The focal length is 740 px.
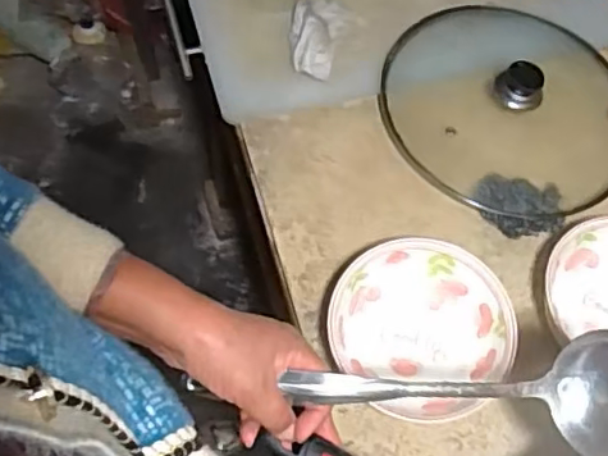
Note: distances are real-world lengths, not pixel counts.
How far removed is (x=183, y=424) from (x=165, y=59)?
1.35 m

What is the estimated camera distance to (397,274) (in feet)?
2.41

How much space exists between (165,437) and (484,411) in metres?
0.40

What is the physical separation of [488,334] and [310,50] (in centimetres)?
37.5

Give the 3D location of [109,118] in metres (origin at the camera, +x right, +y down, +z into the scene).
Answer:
(-0.421, -0.237, 1.609)

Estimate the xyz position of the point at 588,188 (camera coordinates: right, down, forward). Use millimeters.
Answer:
(321, -44, 826)

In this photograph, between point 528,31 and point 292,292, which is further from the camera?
point 528,31

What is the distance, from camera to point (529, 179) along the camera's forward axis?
79.7 centimetres

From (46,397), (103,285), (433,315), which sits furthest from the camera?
(433,315)

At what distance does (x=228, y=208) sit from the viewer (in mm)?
1535

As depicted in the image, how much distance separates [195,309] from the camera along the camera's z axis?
0.49 meters

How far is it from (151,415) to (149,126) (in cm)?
128.0

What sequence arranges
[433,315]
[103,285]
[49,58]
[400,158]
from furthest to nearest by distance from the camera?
[49,58]
[400,158]
[433,315]
[103,285]

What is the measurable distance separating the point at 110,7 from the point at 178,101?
0.789 feet

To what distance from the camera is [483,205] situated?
0.79 meters

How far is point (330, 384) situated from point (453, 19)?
0.56 meters

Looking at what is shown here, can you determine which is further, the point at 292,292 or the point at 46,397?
the point at 292,292

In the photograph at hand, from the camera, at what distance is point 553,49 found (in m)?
0.88

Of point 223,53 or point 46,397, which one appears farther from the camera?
point 223,53

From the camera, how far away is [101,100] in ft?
5.20

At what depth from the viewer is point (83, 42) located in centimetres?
156.0

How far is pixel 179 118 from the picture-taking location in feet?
5.33

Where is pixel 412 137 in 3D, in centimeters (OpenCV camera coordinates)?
(12.2, -10.1, 82.3)
